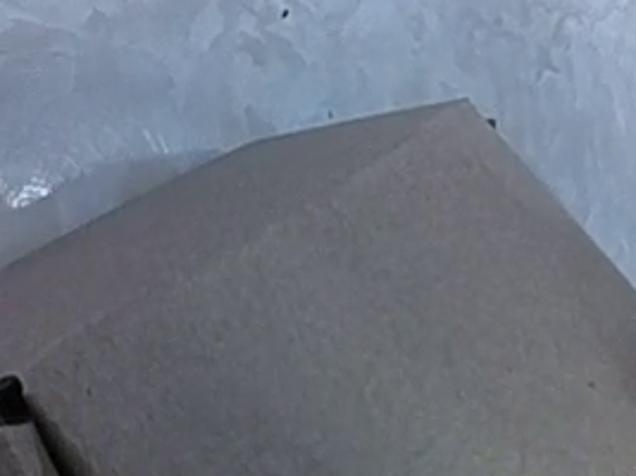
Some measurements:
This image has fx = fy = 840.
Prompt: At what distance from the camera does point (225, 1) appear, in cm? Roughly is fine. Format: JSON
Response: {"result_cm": 20}

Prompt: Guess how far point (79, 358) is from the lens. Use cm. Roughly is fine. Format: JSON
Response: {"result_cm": 8}

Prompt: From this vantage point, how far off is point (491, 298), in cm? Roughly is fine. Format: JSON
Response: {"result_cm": 12}

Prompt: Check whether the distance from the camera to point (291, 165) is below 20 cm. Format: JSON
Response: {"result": true}

